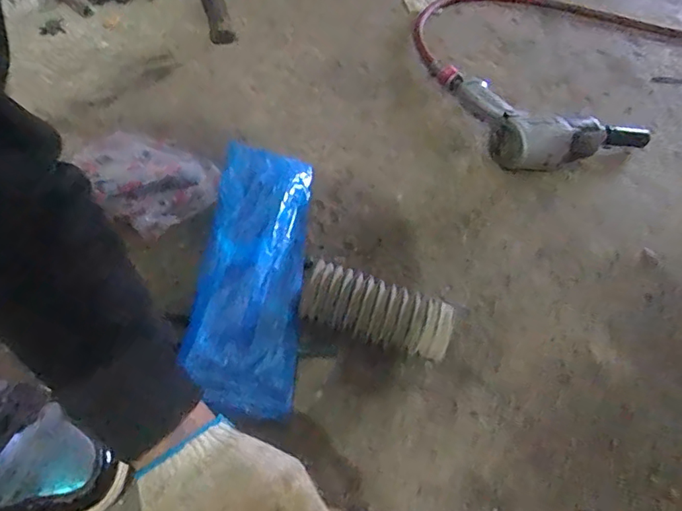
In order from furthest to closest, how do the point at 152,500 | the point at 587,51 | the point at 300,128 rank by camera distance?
1. the point at 587,51
2. the point at 300,128
3. the point at 152,500

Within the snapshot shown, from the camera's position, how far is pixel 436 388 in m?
0.488

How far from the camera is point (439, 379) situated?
19.37 inches

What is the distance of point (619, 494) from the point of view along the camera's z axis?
44.6cm

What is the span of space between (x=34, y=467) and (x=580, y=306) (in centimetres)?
54.2

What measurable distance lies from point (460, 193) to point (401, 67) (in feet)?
0.932

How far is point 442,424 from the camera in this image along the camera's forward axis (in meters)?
0.470

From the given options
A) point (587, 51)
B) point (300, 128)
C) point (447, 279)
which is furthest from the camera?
point (587, 51)

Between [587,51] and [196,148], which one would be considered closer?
[196,148]

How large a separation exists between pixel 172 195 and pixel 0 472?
31.5 centimetres

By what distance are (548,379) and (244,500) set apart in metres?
0.336

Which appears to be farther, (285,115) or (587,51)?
(587,51)

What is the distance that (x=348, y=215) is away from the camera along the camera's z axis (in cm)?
62.8

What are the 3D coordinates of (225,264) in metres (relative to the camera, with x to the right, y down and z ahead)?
(-0.119, 0.009, 0.524)

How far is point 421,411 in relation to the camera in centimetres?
47.4

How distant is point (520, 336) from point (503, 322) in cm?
2.2

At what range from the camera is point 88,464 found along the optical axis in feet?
1.250

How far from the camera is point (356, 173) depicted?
684 mm

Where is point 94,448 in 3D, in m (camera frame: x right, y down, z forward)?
(-0.189, 0.148, 0.388)

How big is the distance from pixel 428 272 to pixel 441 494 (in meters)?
0.239

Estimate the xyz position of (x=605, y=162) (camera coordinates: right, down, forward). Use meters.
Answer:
(0.366, -0.130, 0.704)

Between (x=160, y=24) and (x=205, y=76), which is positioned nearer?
(x=205, y=76)

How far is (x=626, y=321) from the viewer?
56.2 cm
